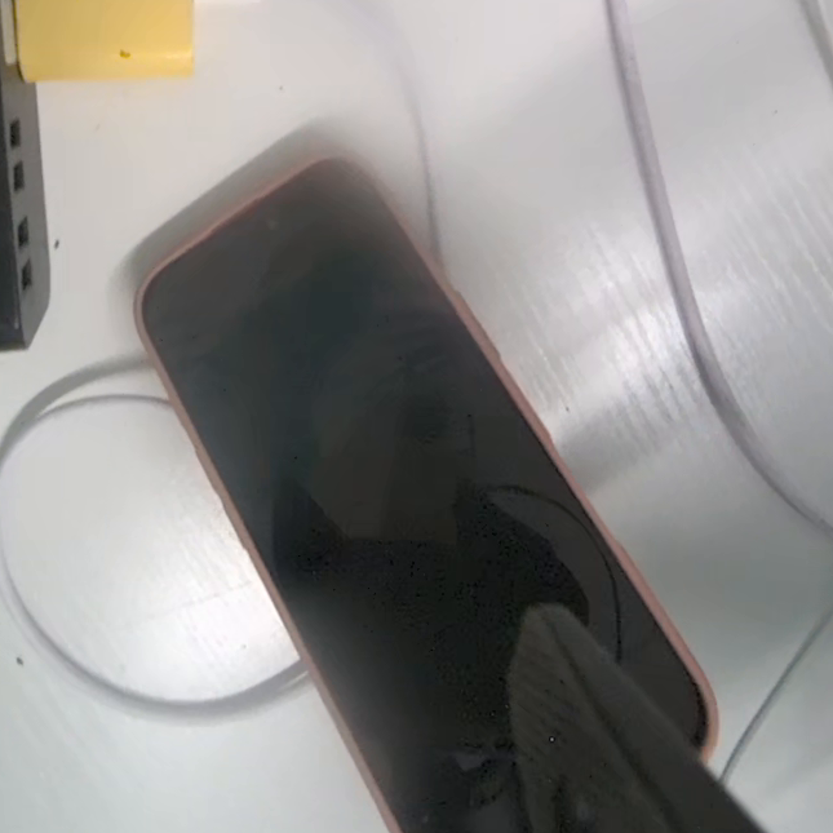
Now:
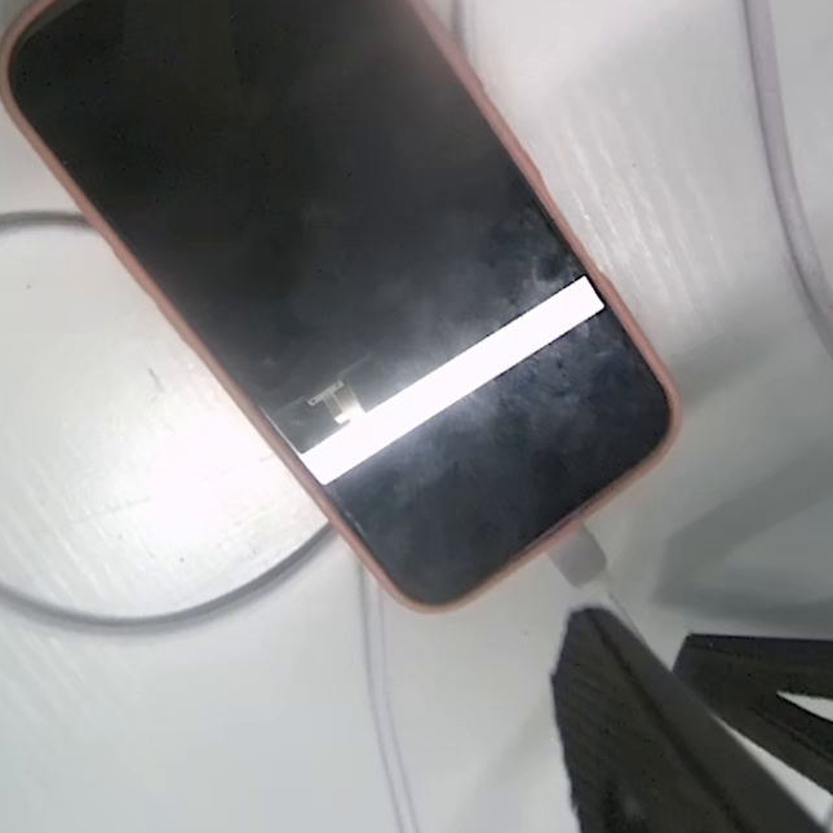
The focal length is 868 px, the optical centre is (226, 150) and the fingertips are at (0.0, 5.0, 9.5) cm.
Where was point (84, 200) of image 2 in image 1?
[175, 394]
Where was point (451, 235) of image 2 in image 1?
[435, 429]
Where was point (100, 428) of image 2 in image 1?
[178, 537]
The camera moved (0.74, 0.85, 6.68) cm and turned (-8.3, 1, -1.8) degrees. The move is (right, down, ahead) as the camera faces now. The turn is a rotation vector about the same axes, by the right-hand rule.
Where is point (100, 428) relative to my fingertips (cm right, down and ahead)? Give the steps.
Same point in image 1: (178, 537)
Lens distortion: small
With the camera's turn undone = (178, 537) rotated by (8.3, -1, 1.8) degrees = (156, 393)
Shift in x = 156 - 100 = 56 px
Pixels from centre = 156 - 226 = -70 px
Depth = (focal length · move right - pixels from centre · move ahead) / shift = (868 · 0.74 - (-70) · 6.68) / 56 = (642.32 - (-467.6)) / 56 = 1109.92 / 56 = 19.8 cm
Right of the camera ≈ -2.9 cm
Down from the camera ≈ 5.9 cm
From the fingertips = (right, down, depth) - fingertips = (-2.9, 5.9, 19.8) - (0.0, 5.0, 9.5) = (-2.9, 0.9, 10.3) cm
Would the fingertips close on that exact spot? no
